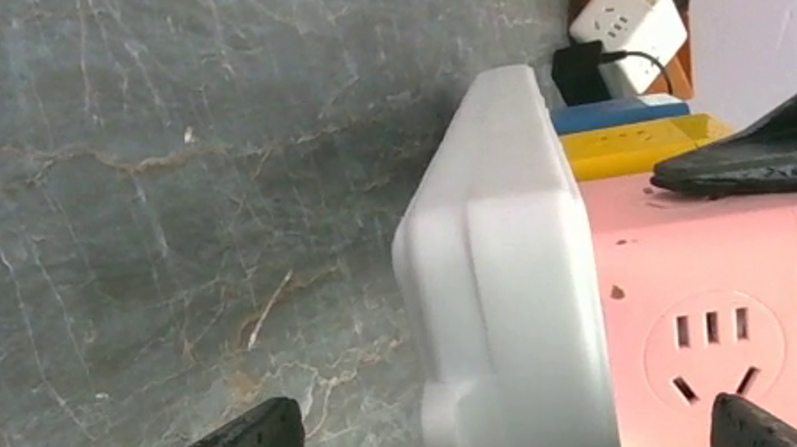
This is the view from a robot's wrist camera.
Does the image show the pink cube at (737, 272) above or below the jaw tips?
Above.
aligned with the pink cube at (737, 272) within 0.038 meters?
No.
